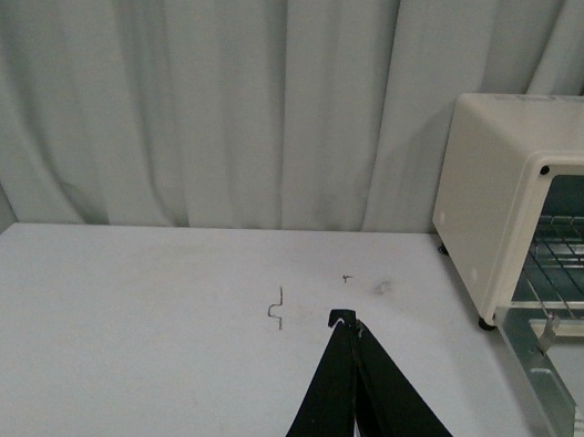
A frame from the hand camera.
(1) How far back from the lens is the point at (479, 335) in m? Answer in a sentence.
Solution: Looking through the camera, the point at (479, 335) is about 0.456 m away.
(2) Which is the far one, the point at (412, 52) or the point at (154, 214)? Answer in a sentence.
Solution: From the camera's viewpoint, the farther of the point at (412, 52) and the point at (154, 214) is the point at (154, 214).
(3) Does the point at (279, 197) lie farther from the camera than the point at (328, 372)?
Solution: yes
